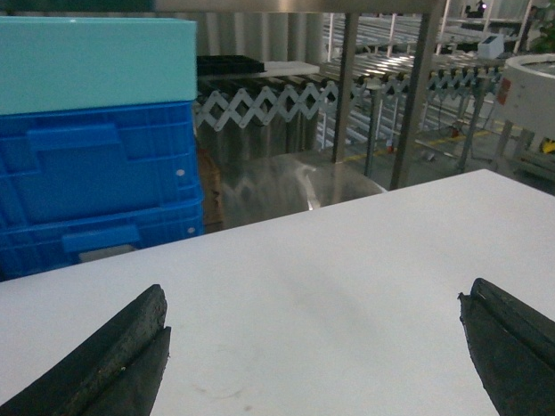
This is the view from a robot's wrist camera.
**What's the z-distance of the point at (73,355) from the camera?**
7.6 centimetres

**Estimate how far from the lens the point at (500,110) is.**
173.7 centimetres

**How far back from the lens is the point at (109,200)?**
55.9 centimetres

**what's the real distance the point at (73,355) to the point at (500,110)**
207.0 centimetres

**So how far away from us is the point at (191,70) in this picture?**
51.4 centimetres

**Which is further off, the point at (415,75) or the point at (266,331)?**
the point at (415,75)

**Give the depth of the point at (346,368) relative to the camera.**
39.2 centimetres

